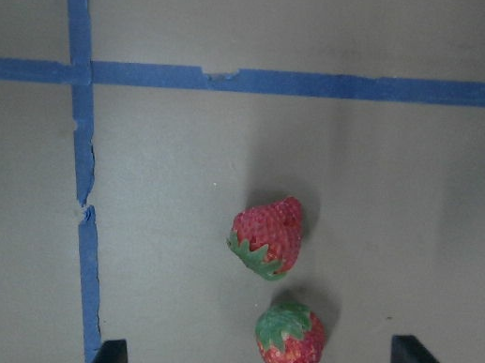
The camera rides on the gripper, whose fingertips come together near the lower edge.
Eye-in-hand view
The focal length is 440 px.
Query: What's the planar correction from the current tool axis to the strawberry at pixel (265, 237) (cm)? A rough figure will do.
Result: 0 cm to the right, 4 cm up
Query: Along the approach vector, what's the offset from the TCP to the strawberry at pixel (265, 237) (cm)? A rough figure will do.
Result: Approximately 2 cm
